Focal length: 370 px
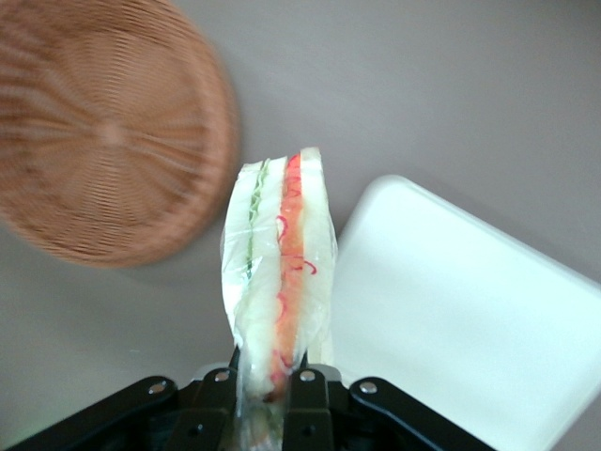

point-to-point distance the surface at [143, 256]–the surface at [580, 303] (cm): 51.8
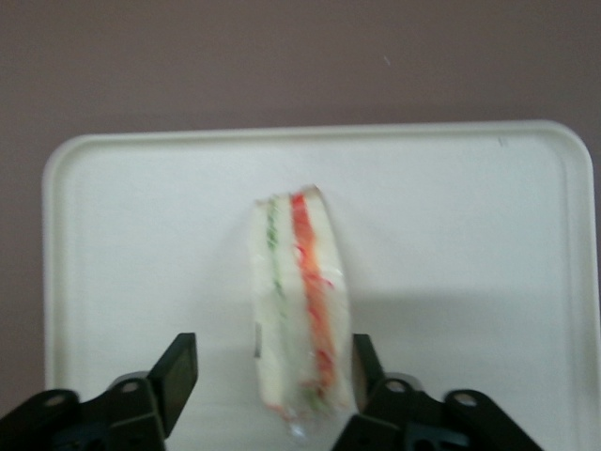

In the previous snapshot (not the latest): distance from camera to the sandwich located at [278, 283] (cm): 14.2
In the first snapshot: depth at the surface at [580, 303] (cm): 44.0
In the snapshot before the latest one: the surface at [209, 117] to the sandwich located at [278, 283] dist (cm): 29.9
